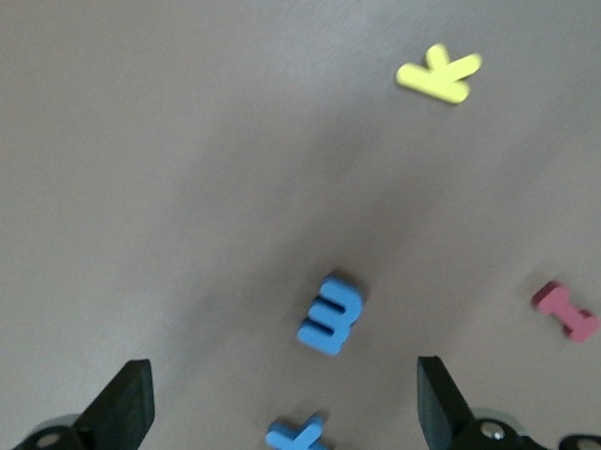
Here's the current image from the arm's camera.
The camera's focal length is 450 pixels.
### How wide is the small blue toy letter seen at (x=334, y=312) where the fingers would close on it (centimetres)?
2.2 cm, roughly.

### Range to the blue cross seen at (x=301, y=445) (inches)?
It's roughly 9.6 in from the lens.

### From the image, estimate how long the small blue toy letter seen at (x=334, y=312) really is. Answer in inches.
Estimated 1.5 in.

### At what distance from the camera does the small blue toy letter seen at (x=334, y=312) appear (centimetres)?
I'd estimate 22.8 cm.

